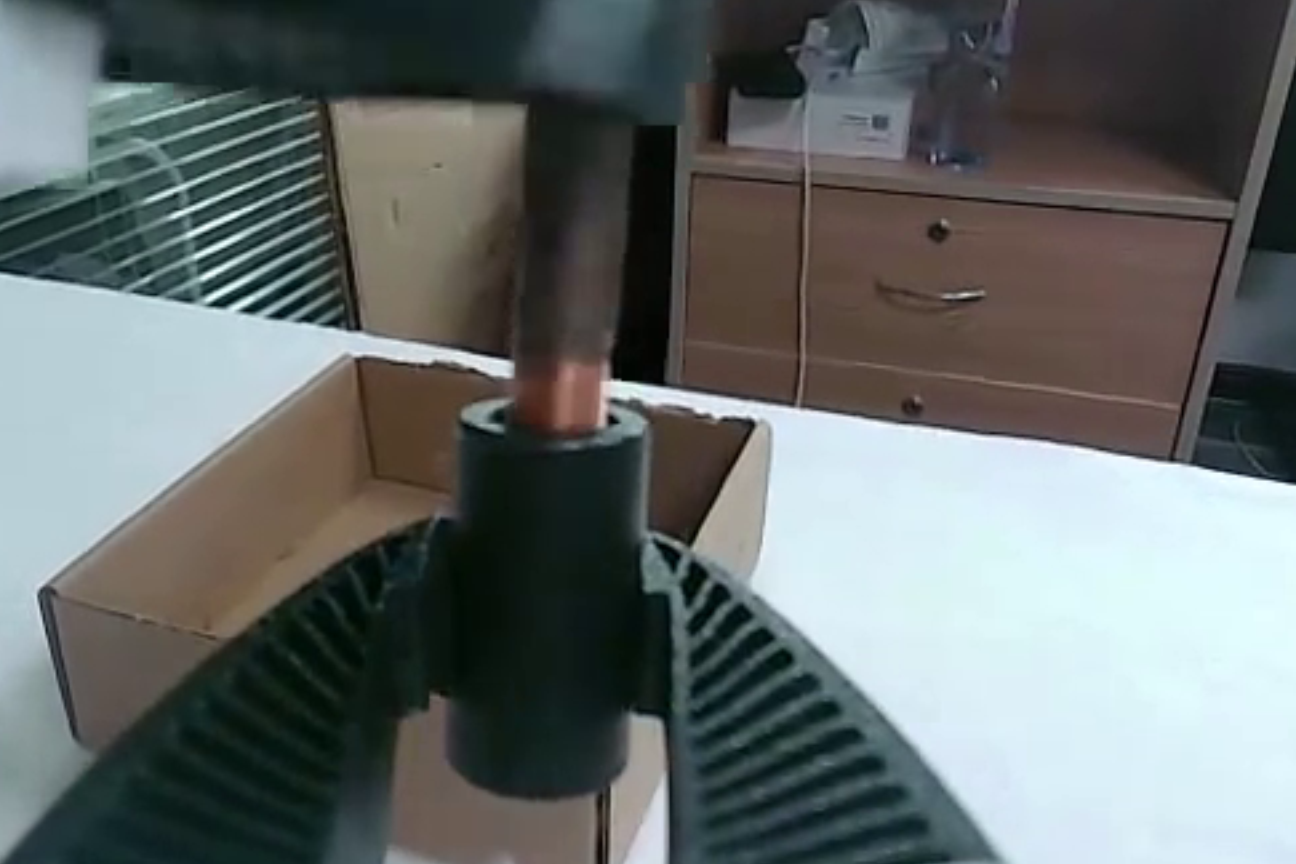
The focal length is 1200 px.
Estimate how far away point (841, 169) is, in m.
1.63
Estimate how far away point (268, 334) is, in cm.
55.8
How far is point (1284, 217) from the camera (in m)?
1.91
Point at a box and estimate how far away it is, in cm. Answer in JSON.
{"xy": [862, 113], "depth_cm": 169.5}
